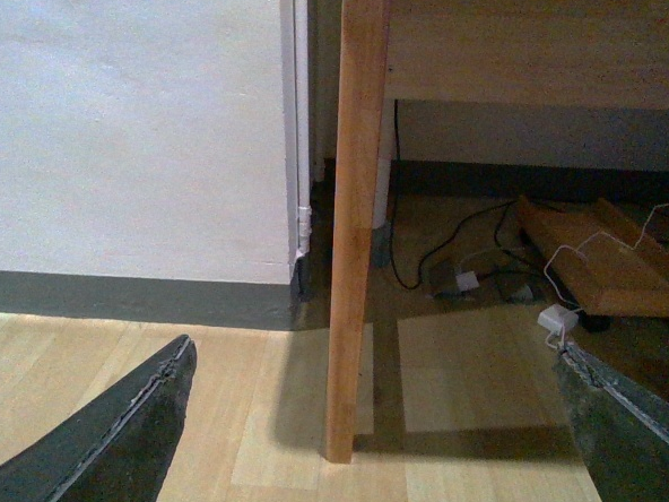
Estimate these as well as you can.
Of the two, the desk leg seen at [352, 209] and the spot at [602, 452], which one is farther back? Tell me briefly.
The desk leg seen at [352, 209], by depth.

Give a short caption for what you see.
Cables on the floor beneath a wooden desk

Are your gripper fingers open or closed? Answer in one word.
Open

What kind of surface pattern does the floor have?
The floor has a light wood-grain pattern.

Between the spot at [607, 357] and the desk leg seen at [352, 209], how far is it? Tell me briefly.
About 72.6 cm.

